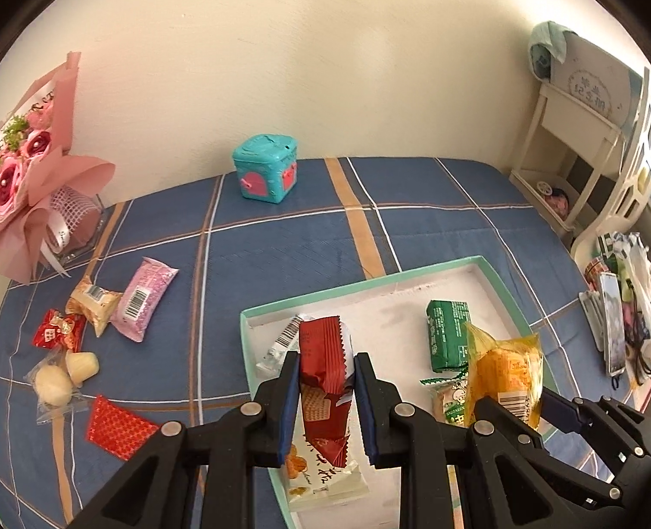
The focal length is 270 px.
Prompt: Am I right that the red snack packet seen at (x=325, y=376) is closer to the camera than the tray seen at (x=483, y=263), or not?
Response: Yes.

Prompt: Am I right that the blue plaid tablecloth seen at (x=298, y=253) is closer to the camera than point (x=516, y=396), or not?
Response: No.

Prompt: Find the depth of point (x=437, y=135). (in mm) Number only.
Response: 473

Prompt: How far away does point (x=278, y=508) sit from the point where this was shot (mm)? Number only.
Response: 147

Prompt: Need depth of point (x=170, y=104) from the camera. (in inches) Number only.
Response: 12.8

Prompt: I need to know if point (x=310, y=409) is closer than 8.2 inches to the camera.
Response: Yes.

